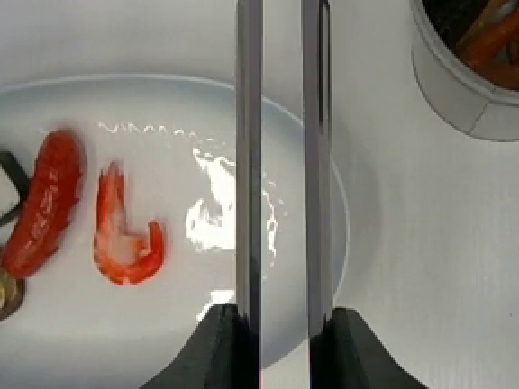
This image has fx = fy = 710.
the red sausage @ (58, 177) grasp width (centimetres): 2.6
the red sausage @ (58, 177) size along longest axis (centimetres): 9.3
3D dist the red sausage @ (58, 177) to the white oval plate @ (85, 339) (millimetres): 104
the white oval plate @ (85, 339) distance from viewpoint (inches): 17.5
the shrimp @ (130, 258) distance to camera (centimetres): 43.1
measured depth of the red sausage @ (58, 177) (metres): 0.421
